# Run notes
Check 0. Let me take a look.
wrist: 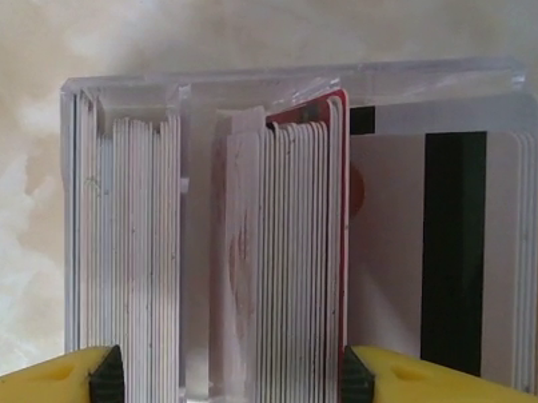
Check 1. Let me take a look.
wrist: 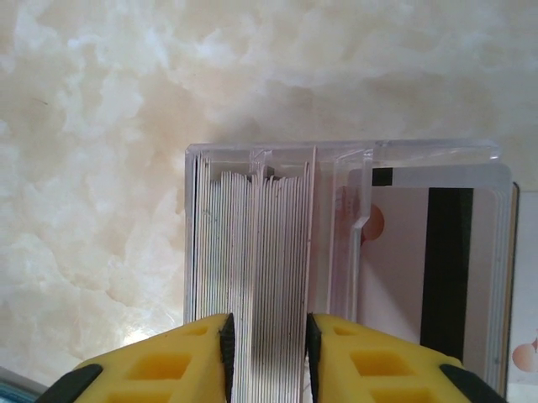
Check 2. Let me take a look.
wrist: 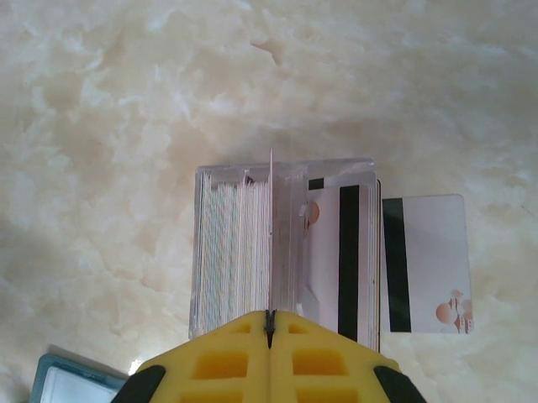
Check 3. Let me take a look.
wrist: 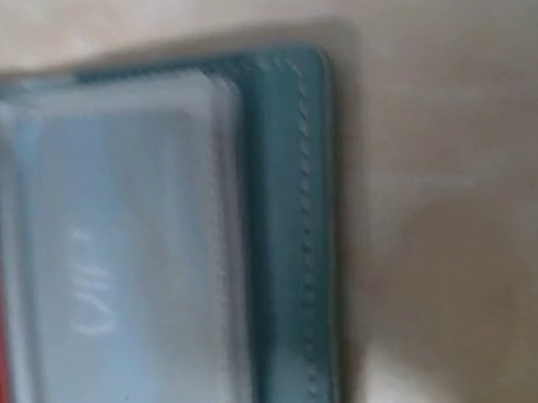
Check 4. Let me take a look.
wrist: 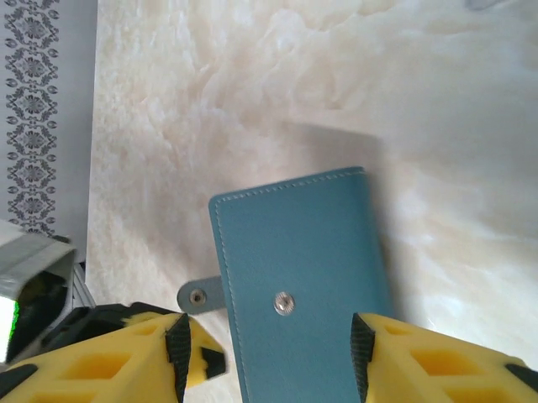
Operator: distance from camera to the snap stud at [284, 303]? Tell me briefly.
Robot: Close to 139 millimeters.
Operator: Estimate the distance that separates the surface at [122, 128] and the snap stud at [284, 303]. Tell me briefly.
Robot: About 364 millimeters, straight-line.
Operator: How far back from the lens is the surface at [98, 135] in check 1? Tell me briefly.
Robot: It's about 184 millimeters away.
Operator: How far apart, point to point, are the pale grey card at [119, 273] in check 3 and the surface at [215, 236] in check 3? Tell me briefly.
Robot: The distance is about 25 millimeters.
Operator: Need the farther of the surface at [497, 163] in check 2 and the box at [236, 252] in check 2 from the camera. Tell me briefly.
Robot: the surface at [497, 163] in check 2
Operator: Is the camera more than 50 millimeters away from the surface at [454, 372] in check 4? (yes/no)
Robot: yes
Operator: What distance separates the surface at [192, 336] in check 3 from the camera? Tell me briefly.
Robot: Depth: 116 millimeters.
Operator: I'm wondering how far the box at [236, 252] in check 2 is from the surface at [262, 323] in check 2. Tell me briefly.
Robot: It comes to 88 millimeters.
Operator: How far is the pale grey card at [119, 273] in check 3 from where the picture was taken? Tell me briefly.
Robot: 124 millimeters from the camera.
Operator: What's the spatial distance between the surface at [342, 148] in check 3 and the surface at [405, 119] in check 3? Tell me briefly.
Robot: Around 12 millimeters, point to point.
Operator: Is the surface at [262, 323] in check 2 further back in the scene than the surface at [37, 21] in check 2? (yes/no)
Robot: no
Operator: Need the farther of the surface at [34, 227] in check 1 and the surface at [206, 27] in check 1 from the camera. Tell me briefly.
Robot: I'd go with the surface at [34, 227] in check 1.
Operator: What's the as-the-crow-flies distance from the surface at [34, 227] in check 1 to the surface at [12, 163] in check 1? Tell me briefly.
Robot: That's roughly 41 millimeters.
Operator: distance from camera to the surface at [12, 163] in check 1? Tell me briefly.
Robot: Approximately 197 millimeters.
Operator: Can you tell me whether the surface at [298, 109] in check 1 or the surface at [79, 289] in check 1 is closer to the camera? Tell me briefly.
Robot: I'd say the surface at [298, 109] in check 1.
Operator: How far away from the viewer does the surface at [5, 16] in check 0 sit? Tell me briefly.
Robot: About 172 millimeters.
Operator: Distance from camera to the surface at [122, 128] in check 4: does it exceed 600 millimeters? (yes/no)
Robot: no
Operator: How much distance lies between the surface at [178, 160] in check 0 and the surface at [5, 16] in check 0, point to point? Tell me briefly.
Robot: The distance is about 116 millimeters.
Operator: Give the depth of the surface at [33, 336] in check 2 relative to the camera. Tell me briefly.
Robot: 265 millimeters or so.
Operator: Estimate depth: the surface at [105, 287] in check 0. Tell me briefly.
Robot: It's about 109 millimeters away.
